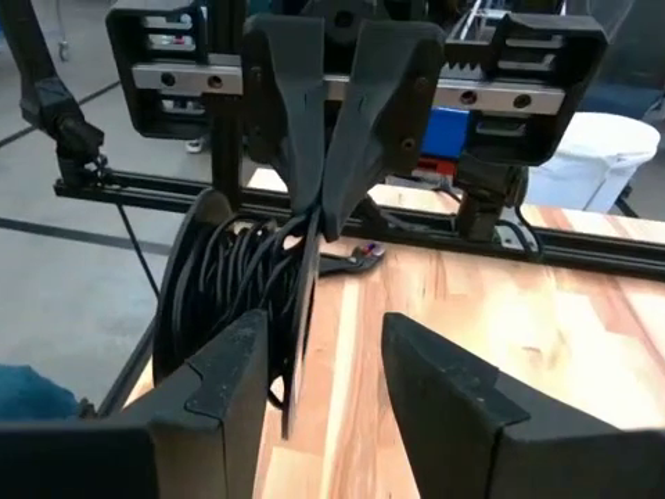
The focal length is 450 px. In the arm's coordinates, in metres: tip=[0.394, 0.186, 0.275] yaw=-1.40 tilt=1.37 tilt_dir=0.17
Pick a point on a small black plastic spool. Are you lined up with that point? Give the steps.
Small black plastic spool: pixel (187, 250)
Spot straight below the gripper: below the image
Error right in the image ≈ -0.038 m
Error up in the image ≈ 0.024 m
Image right, in the arm's axes = (cos(yaw), sin(yaw)) = (cos(-1.40), sin(-1.40)) = (0.170, -0.985)
Image up, in the arm's axes = (-sin(yaw), cos(yaw)) = (0.985, 0.170)
Move = error right * image right + error up * image up = -0.038 * (0.170, -0.985) + 0.024 * (0.985, 0.170) = (0.017, 0.042) m
Goal = tip + move = (0.394, 0.186) + (0.017, 0.042) = (0.411, 0.228) m
Distance to move = sqrt(0.017^2 + 0.042^2) = 0.045 m
Lined up (within 0.02 m)? 0.045 >= 0.02, so no
